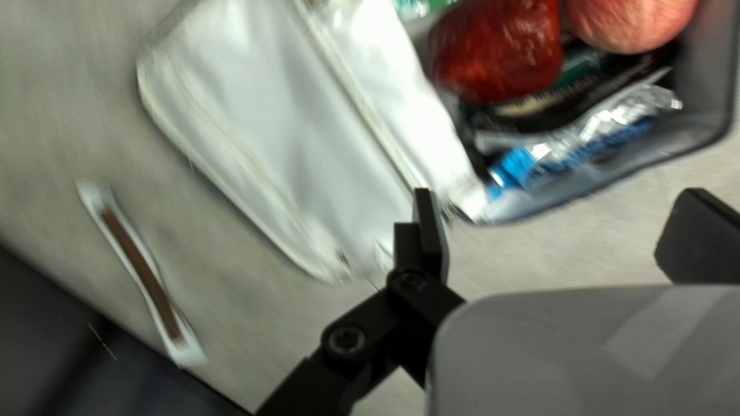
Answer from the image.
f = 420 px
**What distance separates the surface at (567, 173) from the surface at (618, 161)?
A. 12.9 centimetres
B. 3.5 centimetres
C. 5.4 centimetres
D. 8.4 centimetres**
B.

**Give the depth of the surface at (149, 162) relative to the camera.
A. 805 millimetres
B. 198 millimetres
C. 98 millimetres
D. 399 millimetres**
D.

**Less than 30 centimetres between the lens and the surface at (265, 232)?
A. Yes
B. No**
B.

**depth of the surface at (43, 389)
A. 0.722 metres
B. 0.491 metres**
B.

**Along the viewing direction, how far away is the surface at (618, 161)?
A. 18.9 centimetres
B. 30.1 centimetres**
B.

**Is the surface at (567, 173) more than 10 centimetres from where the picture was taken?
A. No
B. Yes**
B.

